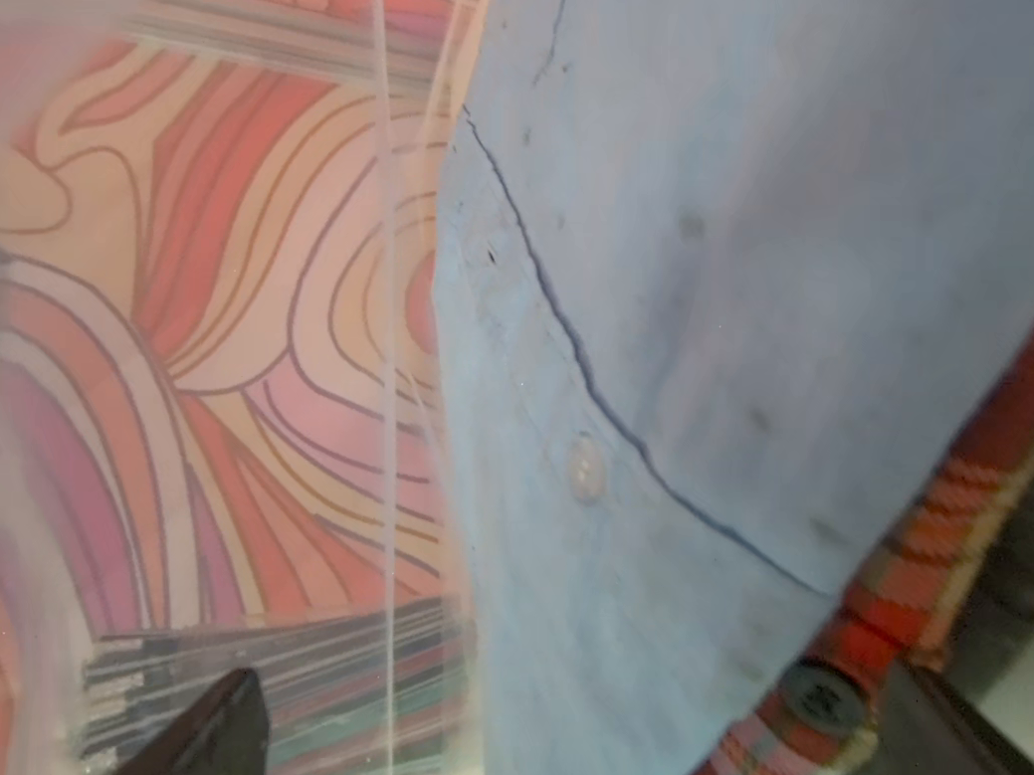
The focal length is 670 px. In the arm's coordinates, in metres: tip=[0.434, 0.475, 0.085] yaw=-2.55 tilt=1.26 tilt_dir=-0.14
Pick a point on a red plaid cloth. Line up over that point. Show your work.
Red plaid cloth: at (880, 616)
Where the gripper would land: (747, 686)
Gap right in the picture ≈ 0.019 m
Gap up in the picture ≈ 0.012 m
Picture right, in the arm's axes = (cos(yaw), sin(yaw)) = (cos(-2.55), sin(-2.55)) = (-0.830, -0.558)
Picture up, in the arm's axes = (-sin(yaw), cos(yaw)) = (0.558, -0.830)
Move = gap right × picture right + gap up × picture up = 0.019 × (-0.830, -0.558) + 0.012 × (0.558, -0.830) = (-0.009, -0.021) m
Goal = tip + move = (0.434, 0.475) + (-0.009, -0.021) = (0.425, 0.454) m
Length of the move = √((-0.009)² + (-0.021)²) = 0.023 m
Lined up before the move (within 0.02 m)? 0.023 ≥ 0.02, so no
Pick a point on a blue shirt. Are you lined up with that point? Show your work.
Blue shirt: at (850, 141)
Where the gripper would land: (747, 686)
Gap right in the picture ≈ 0.035 m
Gap up in the picture ≈ 0.069 m
Picture right, in the arm's axes = (cos(yaw), sin(yaw)) = (cos(-2.55), sin(-2.55)) = (-0.830, -0.558)
Picture up, in the arm's axes = (-sin(yaw), cos(yaw)) = (0.558, -0.830)
Move = gap right × picture right + gap up × picture up = 0.035 × (-0.830, -0.558) + 0.069 × (0.558, -0.830) = (0.009, -0.077) m
Goal = tip + move = (0.434, 0.475) + (0.009, -0.077) = (0.443, 0.398) m
Length of the move = √(0.009² + (-0.077)²) = 0.078 m
Lined up (within 0.02 m)? 0.078 ≥ 0.02, so no
